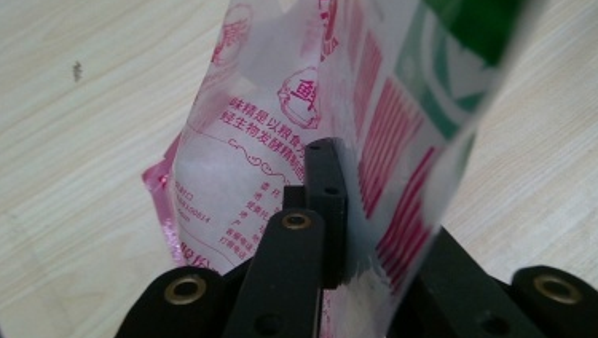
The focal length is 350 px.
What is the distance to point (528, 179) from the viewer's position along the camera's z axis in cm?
20.5

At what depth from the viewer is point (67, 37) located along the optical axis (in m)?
0.252

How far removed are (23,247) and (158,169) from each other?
9.3cm

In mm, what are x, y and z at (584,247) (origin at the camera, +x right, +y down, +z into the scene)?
(166, 46, 194)

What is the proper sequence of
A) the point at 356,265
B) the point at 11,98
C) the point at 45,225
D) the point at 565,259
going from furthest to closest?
the point at 11,98, the point at 45,225, the point at 565,259, the point at 356,265

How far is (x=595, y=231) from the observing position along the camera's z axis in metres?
0.195

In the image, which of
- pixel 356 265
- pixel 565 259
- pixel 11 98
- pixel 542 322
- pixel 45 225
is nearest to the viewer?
pixel 542 322

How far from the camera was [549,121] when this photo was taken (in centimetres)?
21.3

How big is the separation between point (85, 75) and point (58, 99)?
2.4 centimetres

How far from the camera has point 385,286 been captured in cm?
6.8

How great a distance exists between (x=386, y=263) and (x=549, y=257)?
0.598ft

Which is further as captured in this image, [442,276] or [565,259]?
[565,259]

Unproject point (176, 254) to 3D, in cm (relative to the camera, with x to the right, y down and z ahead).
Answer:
(-7.3, 5.1, 20.8)

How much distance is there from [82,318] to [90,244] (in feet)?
0.137

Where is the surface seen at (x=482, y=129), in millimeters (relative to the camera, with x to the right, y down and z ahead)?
(116, -25, 215)

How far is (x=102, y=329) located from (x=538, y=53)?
0.323 metres

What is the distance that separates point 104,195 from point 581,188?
29.3cm

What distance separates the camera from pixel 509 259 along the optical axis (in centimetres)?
19.5

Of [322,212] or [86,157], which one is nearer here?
[322,212]

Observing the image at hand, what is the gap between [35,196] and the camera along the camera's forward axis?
0.223 meters

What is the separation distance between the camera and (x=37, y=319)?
205 mm

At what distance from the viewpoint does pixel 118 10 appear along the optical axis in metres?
0.256
